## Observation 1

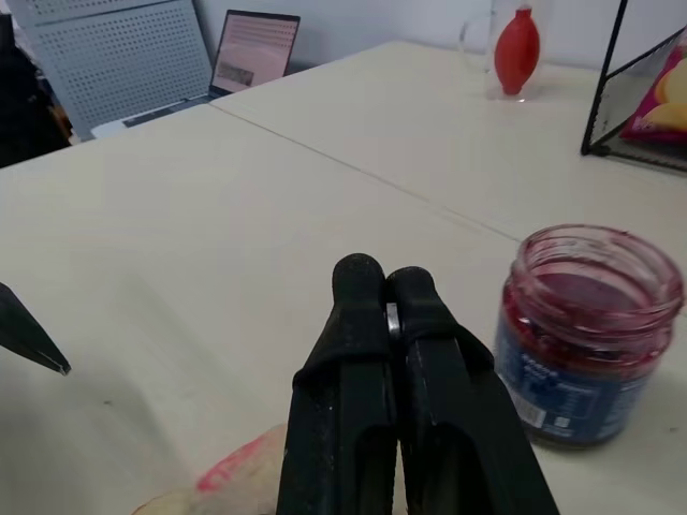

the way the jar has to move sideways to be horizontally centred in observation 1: left.
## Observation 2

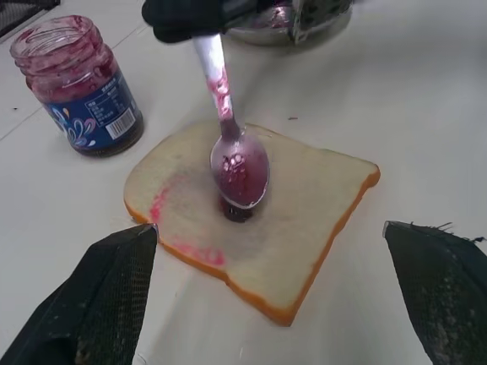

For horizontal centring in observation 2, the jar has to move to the right.
